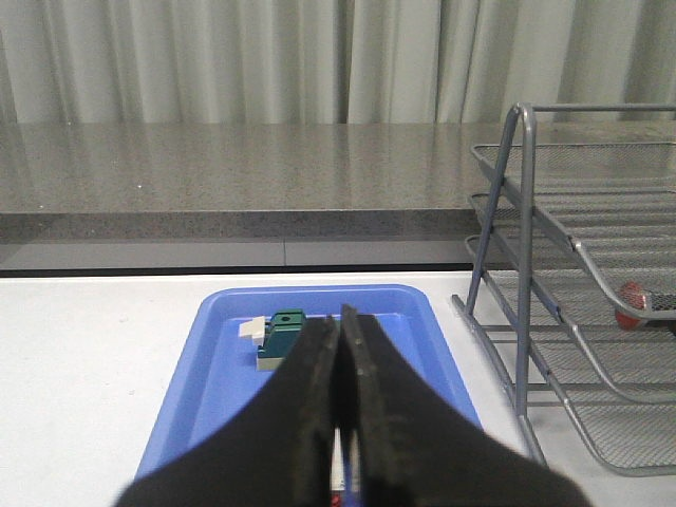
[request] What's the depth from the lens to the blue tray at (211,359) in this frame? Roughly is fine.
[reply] 0.54m
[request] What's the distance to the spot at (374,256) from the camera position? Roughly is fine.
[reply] 0.73m
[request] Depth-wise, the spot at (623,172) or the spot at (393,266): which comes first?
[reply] the spot at (623,172)
